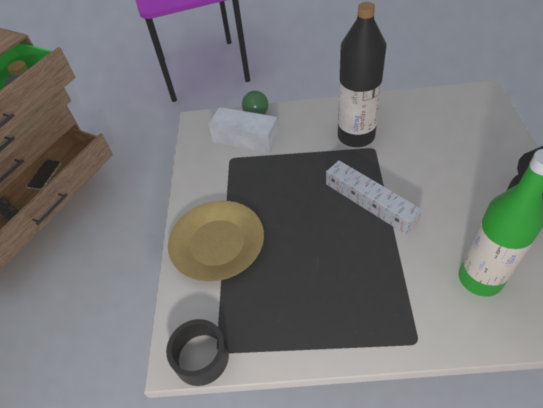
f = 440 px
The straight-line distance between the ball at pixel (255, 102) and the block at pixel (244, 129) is 0.096 m.
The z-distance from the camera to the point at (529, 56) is 2.169 m.
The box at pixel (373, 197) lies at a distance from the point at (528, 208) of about 0.306 m.
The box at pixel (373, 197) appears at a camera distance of 0.869 m.
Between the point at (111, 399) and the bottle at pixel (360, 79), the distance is 1.143 m.
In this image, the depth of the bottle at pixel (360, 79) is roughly 0.874 m.
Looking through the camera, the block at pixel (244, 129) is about 1.004 m away.
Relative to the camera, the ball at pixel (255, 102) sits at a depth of 1.061 m.
